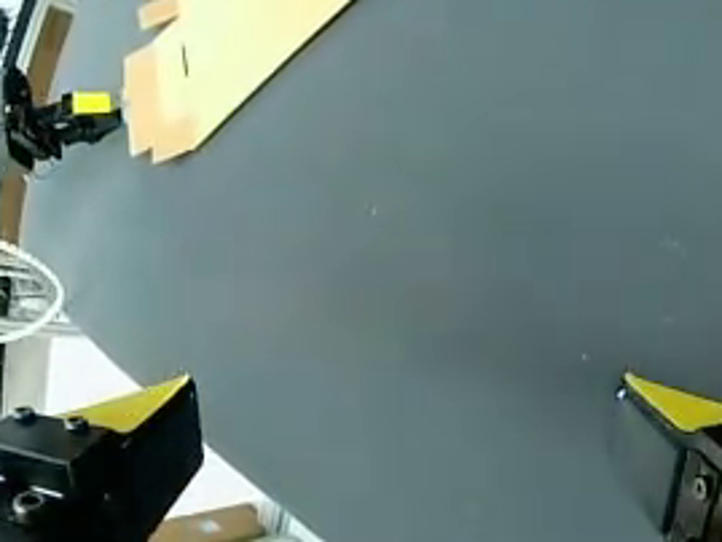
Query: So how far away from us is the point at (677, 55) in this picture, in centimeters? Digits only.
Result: 22.8
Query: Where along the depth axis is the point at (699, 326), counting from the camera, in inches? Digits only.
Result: 8.6
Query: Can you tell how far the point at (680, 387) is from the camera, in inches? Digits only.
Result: 8.7
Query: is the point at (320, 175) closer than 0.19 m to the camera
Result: no
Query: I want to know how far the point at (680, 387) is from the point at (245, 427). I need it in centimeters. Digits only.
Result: 29.3
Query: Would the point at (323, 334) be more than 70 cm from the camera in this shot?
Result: no
